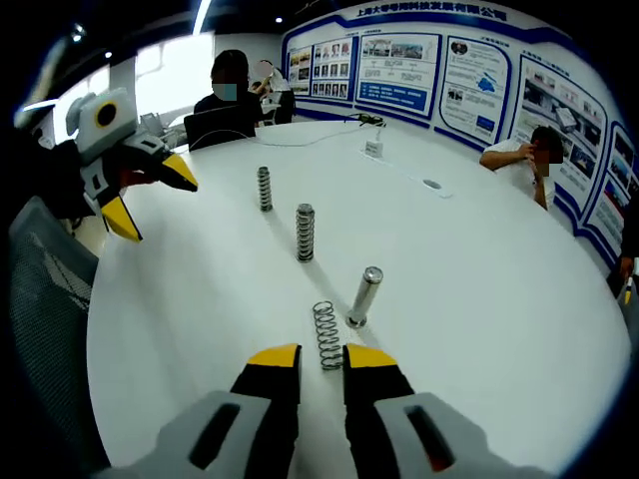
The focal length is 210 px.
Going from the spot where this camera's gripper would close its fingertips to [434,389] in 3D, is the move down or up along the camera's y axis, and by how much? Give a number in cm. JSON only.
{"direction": "down", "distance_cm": 4.1}

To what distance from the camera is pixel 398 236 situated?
0.782 ft

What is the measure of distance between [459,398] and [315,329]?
12.9 centimetres

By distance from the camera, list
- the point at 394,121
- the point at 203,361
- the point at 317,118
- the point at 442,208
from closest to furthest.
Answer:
the point at 203,361, the point at 442,208, the point at 394,121, the point at 317,118

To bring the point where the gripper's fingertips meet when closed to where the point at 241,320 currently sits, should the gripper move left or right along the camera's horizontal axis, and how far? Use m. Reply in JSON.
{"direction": "left", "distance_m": 0.067}

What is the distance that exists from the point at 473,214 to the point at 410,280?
24.0 cm

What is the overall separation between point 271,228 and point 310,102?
383.7 centimetres

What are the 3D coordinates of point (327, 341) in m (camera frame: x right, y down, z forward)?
(0.004, 0.068, 0.141)

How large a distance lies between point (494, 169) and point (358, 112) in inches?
86.35

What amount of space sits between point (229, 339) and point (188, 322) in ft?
0.14

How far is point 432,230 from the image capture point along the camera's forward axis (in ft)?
0.83

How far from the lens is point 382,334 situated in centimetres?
14.6

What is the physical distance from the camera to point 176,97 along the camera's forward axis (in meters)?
2.54

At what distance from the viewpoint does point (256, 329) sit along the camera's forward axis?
14.4 cm

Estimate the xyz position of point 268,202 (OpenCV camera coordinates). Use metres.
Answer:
(-0.069, -0.056, 0.254)

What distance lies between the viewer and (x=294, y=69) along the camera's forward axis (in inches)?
118.19

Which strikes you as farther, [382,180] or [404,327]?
[382,180]

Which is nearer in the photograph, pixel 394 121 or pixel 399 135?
pixel 399 135

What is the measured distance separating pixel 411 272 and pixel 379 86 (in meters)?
2.69

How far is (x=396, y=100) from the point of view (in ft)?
6.12

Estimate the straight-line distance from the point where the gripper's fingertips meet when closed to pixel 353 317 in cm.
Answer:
2.9

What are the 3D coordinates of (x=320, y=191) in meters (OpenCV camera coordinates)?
(-0.003, -0.084, 0.308)

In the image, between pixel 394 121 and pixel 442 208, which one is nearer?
pixel 442 208

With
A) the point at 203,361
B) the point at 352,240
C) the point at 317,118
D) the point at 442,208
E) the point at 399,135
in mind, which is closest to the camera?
the point at 203,361

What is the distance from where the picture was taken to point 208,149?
511mm

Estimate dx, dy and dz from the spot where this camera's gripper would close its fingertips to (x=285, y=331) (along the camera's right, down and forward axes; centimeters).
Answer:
(-3.2, 0.1, 1.9)

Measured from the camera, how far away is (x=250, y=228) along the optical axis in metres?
0.23
